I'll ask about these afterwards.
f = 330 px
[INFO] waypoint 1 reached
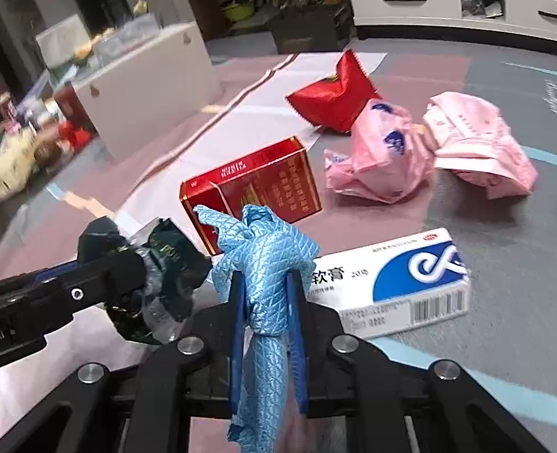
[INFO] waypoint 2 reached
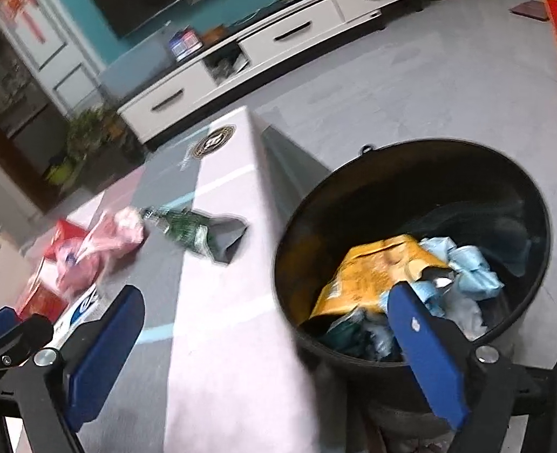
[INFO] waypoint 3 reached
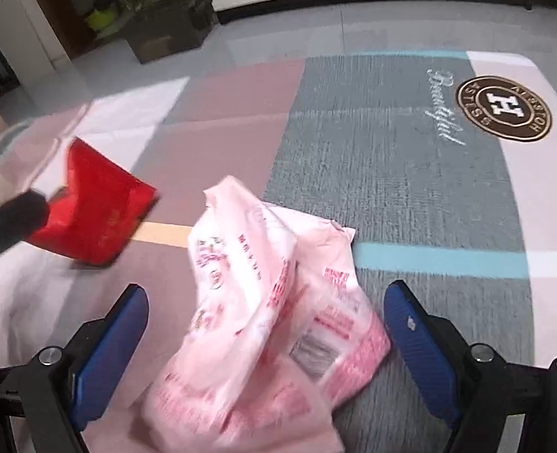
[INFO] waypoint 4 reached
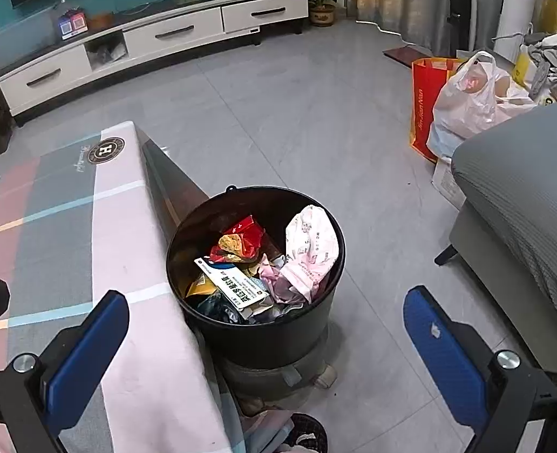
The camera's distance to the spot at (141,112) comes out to 1472 mm.
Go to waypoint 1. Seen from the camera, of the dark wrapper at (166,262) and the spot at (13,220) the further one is the spot at (13,220).
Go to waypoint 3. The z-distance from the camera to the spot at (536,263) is 136 mm.
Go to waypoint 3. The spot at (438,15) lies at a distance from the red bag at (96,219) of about 1520 mm.
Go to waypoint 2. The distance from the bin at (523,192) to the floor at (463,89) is 1010 mm.
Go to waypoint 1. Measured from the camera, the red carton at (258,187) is 221 mm away.
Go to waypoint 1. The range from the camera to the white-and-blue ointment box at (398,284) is 169 mm.
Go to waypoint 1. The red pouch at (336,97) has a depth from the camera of 282 mm.
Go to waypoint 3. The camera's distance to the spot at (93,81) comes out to 1566 mm.
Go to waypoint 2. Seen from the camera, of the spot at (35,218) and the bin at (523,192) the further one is the spot at (35,218).
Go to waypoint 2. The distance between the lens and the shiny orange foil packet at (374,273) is 309 mm.
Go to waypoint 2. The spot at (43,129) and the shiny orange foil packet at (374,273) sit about 3946 mm from each other.
